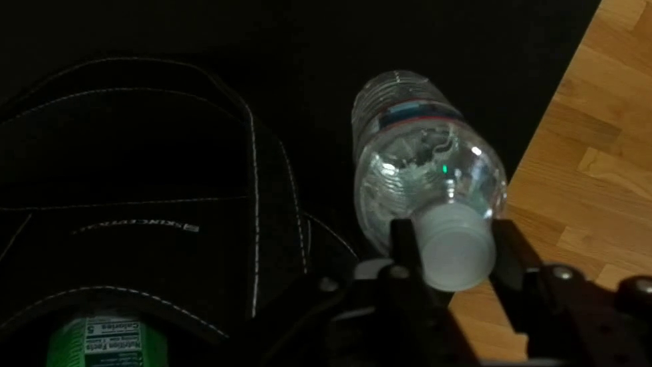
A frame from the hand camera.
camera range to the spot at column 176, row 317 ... 266 millimeters
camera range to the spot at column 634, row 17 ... 885 millimeters
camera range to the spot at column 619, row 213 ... 1014 millimeters
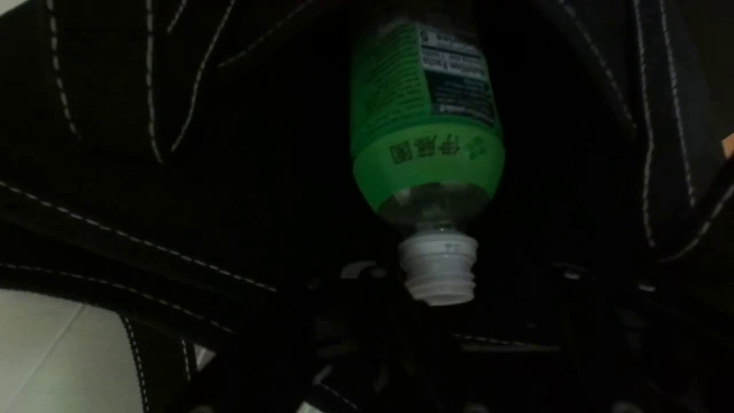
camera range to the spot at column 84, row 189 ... 135 millimeters
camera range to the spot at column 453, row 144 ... 138 millimeters
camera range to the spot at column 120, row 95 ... 139 millimeters
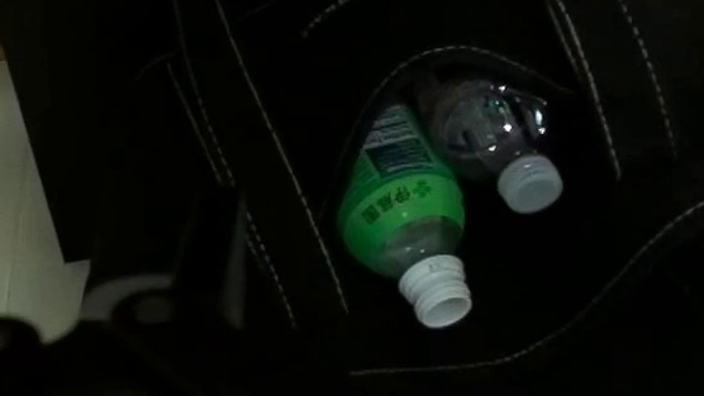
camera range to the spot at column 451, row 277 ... 429 millimeters
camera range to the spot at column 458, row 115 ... 446 millimeters
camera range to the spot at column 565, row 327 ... 442 millimeters
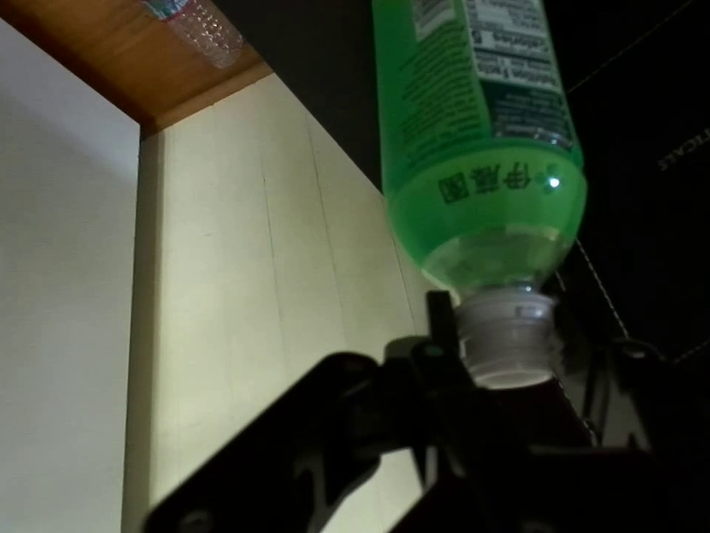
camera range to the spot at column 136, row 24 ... 782 millimeters
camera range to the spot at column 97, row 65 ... 835 millimeters
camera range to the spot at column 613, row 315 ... 317 millimeters
